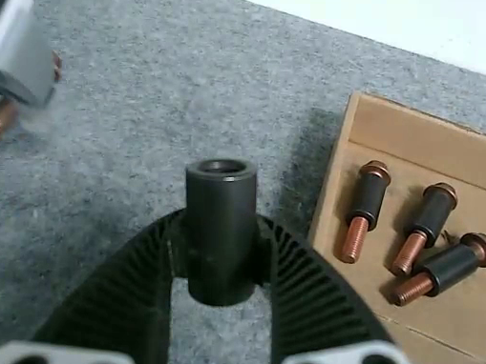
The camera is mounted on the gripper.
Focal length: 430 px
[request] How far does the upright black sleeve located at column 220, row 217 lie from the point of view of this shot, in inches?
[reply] 4.4 inches
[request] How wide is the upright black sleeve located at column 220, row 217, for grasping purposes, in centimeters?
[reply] 2.1 centimeters
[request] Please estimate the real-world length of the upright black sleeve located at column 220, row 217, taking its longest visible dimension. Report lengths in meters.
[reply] 0.040 meters
